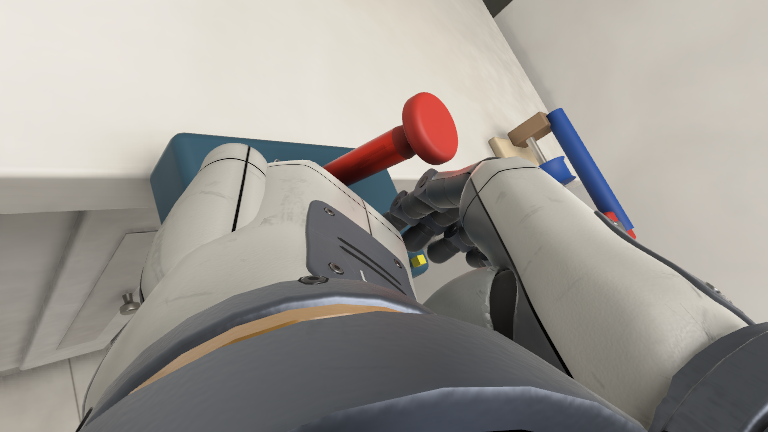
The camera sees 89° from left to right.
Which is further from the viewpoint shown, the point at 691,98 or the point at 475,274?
the point at 691,98

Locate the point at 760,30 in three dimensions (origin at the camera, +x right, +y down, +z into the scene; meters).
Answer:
(0.874, -0.430, 0.904)

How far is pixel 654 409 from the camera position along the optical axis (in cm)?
6.1

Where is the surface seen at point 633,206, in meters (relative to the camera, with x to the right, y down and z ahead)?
(0.698, -0.027, 1.091)

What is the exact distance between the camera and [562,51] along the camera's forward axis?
1.18m

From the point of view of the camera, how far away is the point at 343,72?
480 millimetres

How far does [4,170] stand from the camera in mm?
205

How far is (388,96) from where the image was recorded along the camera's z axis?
530 millimetres

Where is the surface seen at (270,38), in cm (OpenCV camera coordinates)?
(-12.0, -18.8, 41.2)

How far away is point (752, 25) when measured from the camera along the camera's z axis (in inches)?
35.92

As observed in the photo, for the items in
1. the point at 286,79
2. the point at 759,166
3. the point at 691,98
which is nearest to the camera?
the point at 286,79

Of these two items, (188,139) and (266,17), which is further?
(266,17)

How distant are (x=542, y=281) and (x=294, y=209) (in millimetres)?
59

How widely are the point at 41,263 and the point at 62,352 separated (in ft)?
1.50

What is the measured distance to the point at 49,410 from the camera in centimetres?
82.8

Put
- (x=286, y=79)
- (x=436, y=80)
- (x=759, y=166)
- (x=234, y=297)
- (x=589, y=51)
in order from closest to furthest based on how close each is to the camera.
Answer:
(x=234, y=297) < (x=286, y=79) < (x=436, y=80) < (x=759, y=166) < (x=589, y=51)

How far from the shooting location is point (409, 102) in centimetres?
20.3

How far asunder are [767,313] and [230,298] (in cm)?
130.1

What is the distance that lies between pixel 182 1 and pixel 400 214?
0.31m

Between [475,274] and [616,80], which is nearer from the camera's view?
[475,274]

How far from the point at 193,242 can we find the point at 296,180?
4.0cm

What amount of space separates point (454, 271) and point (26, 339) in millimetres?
1200

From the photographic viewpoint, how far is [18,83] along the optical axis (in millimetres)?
228
